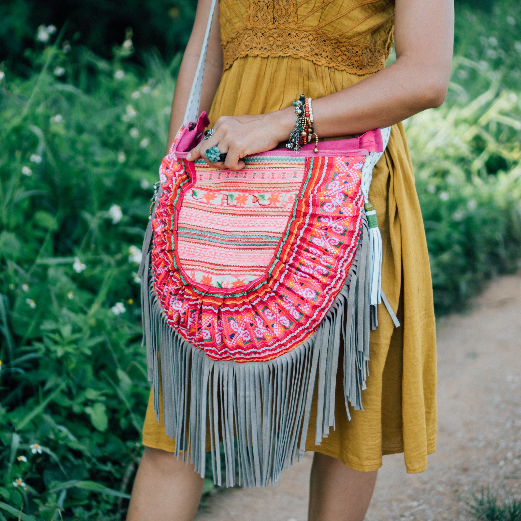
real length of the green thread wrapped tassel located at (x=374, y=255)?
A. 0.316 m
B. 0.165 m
B.
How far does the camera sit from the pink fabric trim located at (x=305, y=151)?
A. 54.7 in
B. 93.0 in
A.
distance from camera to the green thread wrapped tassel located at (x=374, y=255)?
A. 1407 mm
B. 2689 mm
A.
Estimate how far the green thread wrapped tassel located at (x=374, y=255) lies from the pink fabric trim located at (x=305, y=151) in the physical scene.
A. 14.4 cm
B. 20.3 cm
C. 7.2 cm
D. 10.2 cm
B.
